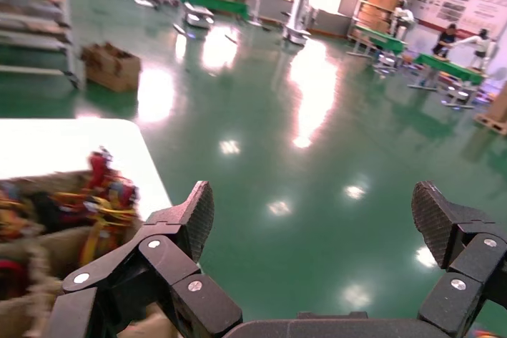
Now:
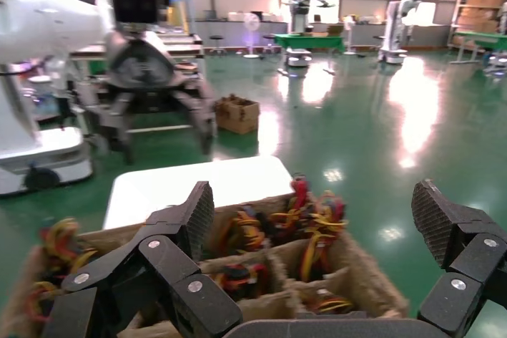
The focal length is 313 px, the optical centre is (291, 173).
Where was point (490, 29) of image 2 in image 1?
[382, 29]
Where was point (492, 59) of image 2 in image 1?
[381, 57]
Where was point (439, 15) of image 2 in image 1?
[344, 5]
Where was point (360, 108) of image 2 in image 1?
[258, 83]
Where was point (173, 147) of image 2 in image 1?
[22, 96]
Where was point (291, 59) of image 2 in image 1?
[190, 17]
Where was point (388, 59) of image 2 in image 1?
[292, 38]
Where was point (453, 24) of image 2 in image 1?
[354, 17]
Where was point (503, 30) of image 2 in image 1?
[392, 33]
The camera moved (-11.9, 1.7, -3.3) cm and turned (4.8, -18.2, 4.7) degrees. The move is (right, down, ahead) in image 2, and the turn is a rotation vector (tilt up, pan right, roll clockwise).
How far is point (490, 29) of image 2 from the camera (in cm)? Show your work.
Match in image 1: (382, 29)
Lens distortion: small
Without the rotation = (382, 29) rotated by (-4.8, 18.2, -4.7) degrees = (485, 29)
Parallax in x = 485 - 490 = -5 px, too small to triangulate
Depth ≈ 783.9 cm
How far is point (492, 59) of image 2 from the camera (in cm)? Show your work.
Match in image 1: (381, 57)
Lens distortion: small
Without the rotation = (381, 57) rotated by (-4.8, 18.2, -4.7) degrees = (488, 59)
Parallax in x = 488 - 492 = -4 px, too small to triangulate
Depth ≈ 690.7 cm
